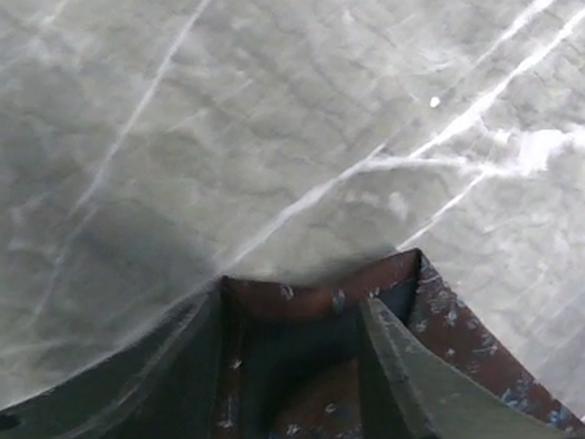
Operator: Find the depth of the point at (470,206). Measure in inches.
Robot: Depth: 7.3 inches.
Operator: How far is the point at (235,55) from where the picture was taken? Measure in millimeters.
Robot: The depth is 139 millimeters.
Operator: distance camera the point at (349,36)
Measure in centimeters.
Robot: Around 15.1 centimeters.
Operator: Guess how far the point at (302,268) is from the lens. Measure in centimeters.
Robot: It's about 16.3 centimeters away.
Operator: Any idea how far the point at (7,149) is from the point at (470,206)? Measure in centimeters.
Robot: Close to 12.5 centimeters.
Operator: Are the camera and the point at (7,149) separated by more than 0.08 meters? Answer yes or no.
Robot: yes
